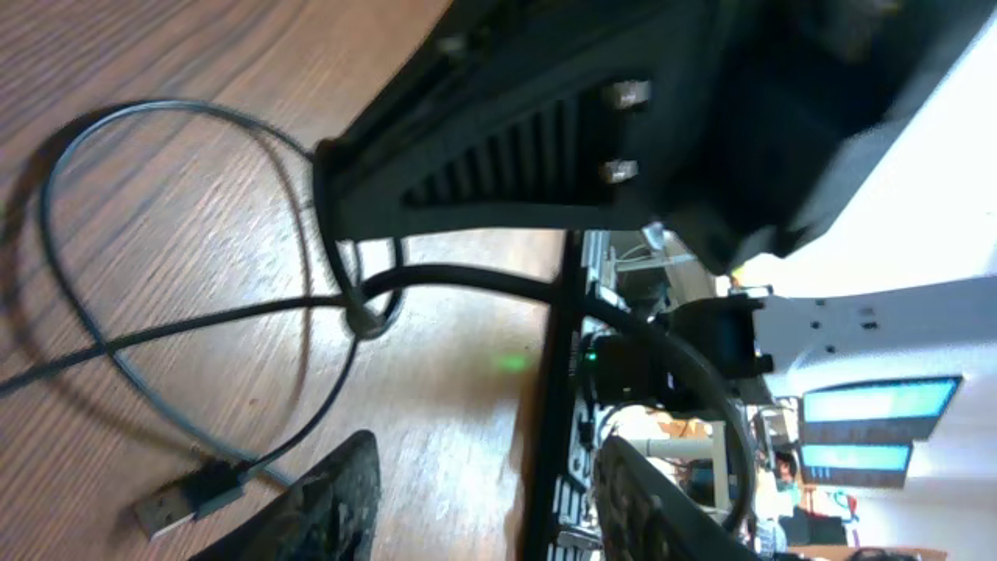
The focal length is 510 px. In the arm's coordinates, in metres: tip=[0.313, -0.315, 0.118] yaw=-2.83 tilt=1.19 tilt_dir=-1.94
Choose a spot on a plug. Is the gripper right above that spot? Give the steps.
Plug: at (184, 501)
Where the gripper would land: (150, 459)
Gap right in the image ≈ 0.012 m
Gap up in the image ≈ -0.012 m
Image right, in the arm's axes = (cos(yaw), sin(yaw)) = (cos(-2.83), sin(-2.83)) = (-0.952, -0.307)
Image up, in the arm's axes = (-sin(yaw), cos(yaw)) = (0.307, -0.952)
Move = gap right · image right + gap up · image up = 0.012 · (-0.952, -0.307) + (-0.012) · (0.307, -0.952) = (-0.015, 0.008) m
Target = tip + move = (0.313, -0.315) + (-0.015, 0.008) = (0.298, -0.307) m
Length of the move = √((-0.015)² + 0.008²) = 0.017 m
Lined up (within 0.02 m)? 0.017 < 0.02, so yes
